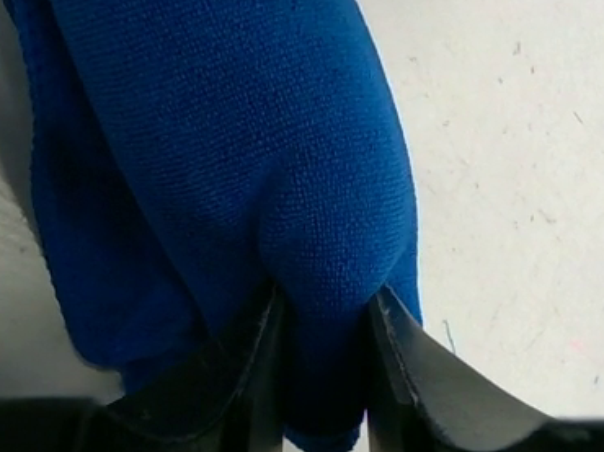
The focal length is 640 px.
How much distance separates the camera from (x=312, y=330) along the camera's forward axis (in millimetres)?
131

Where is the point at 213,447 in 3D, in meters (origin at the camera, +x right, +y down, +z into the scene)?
(-0.009, 0.023, 0.067)

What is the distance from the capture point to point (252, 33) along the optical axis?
119 millimetres

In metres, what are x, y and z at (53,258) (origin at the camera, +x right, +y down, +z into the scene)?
(-0.058, 0.008, 0.153)

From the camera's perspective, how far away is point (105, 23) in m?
0.12

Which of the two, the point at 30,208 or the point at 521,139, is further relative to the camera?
the point at 521,139

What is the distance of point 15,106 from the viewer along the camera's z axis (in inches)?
5.86

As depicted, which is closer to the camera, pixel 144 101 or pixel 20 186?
pixel 144 101

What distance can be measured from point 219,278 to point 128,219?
0.03 m

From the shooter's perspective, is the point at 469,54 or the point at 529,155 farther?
the point at 529,155

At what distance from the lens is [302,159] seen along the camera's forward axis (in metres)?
0.12

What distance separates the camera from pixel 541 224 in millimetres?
299

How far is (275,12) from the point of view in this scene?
0.12 metres

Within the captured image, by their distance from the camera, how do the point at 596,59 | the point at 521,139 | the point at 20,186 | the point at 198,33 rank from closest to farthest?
the point at 198,33, the point at 20,186, the point at 521,139, the point at 596,59

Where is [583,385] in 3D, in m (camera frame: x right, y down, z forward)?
(0.149, 0.085, 0.333)

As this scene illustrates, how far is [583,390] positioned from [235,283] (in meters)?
0.26

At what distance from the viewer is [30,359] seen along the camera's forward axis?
0.15 m

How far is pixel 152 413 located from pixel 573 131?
29.3 cm

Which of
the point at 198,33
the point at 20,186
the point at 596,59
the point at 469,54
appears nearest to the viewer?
the point at 198,33

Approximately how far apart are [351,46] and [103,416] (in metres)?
0.10

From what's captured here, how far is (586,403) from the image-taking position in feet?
1.10

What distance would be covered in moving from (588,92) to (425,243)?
0.15 meters

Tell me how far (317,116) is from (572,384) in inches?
10.43
